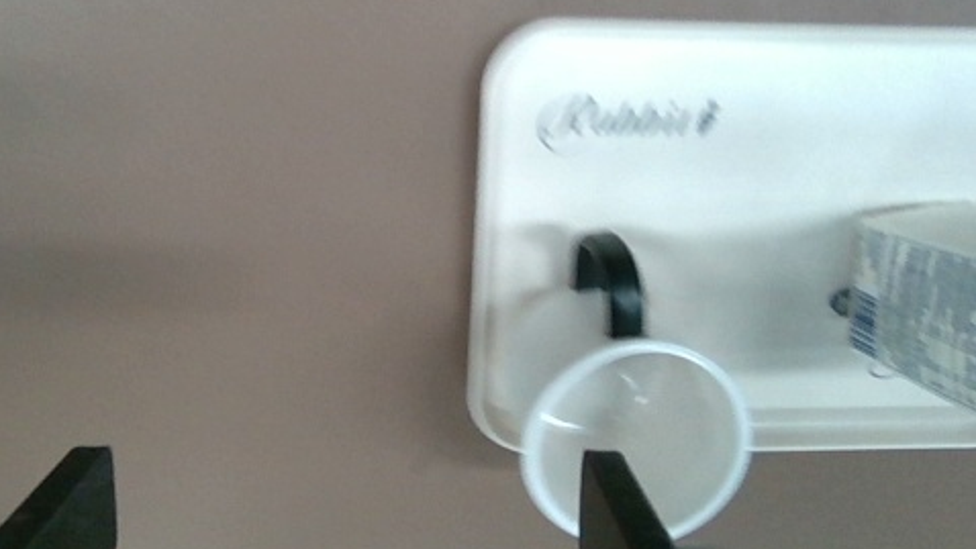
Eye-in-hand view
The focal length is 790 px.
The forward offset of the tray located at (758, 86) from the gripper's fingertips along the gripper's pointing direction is 229 mm.
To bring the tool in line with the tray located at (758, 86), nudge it right.
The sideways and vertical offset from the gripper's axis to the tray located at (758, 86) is 186 mm right and 95 mm up.
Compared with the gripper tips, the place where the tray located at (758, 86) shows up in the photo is higher.
